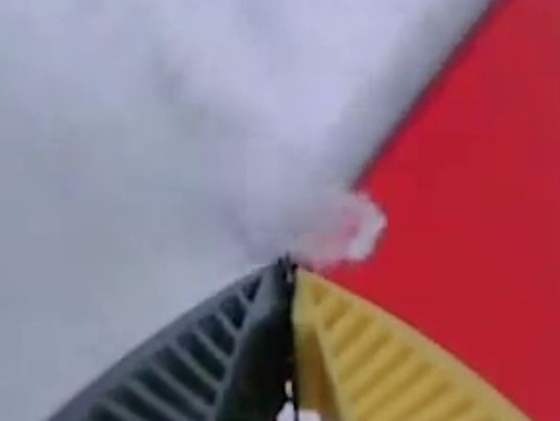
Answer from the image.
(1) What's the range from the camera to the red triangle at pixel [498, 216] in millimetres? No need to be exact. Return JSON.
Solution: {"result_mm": 131}
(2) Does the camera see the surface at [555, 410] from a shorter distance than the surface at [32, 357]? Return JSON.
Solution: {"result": true}
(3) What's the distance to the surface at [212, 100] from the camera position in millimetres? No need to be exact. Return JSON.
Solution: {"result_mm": 141}
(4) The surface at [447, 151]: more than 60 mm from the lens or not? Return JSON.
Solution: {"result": true}
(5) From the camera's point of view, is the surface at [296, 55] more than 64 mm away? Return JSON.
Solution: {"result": true}
